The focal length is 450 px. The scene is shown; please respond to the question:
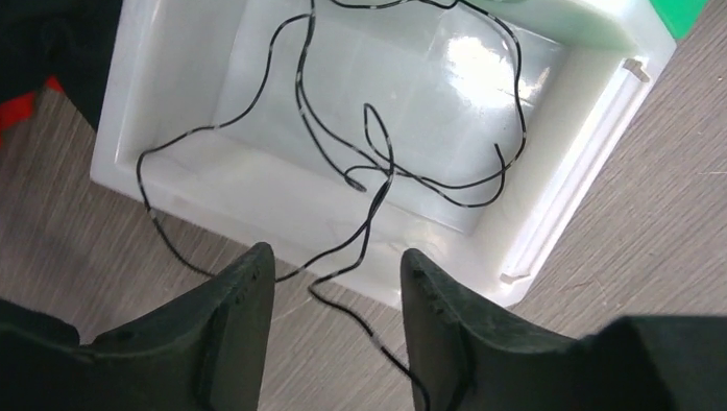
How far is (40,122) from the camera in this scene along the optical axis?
236mm

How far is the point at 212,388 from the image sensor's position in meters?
0.08

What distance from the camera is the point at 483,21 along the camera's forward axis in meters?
0.20

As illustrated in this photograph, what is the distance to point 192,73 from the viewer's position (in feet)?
0.58

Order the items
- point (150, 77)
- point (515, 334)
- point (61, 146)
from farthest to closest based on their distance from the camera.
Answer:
1. point (61, 146)
2. point (150, 77)
3. point (515, 334)

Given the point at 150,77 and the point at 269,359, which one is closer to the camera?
the point at 150,77

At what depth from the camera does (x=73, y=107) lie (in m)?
0.23

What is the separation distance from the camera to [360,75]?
0.21 metres

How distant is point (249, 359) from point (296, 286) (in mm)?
144

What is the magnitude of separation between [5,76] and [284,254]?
16.2 cm

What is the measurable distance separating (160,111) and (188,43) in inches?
1.08

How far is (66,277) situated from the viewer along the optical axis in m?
0.27

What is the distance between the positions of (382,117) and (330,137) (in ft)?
0.09

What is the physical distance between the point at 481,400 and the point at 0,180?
0.974ft

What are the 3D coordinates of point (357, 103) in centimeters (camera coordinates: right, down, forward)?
(-0.3, -4.8, 21.4)

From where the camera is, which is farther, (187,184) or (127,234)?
(127,234)

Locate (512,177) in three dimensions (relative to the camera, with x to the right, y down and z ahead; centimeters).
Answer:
(6.7, -1.2, 20.6)

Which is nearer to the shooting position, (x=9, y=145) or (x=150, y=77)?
(x=150, y=77)

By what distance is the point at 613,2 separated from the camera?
0.410 feet

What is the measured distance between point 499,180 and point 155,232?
18.8cm

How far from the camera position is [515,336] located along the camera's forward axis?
0.248 feet

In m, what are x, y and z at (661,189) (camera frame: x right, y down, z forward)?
(0.140, -0.008, 0.217)

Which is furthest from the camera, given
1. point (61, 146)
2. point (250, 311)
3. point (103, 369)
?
point (61, 146)
